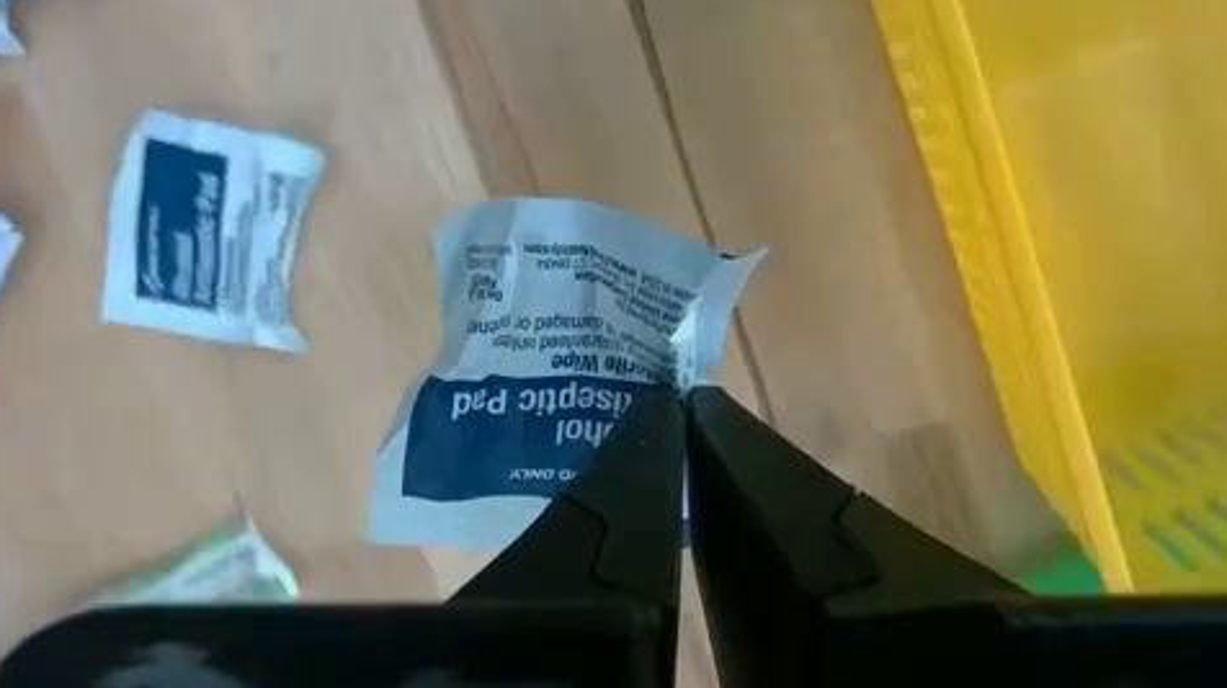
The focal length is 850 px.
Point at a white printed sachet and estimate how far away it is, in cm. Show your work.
Pixel: (215, 186)
Edges: (198, 336), (228, 127)
Size in pixels = sqrt((228 - 198)**2 + (336 - 127)**2) = 211 px
True size ~ 4.7 cm
Distance = focal length * true size / size in pixels = 850 * 4.7 / 211 = 18.9 cm
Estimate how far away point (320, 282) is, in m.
0.19
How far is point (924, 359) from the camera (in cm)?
19.9
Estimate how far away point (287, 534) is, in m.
0.20
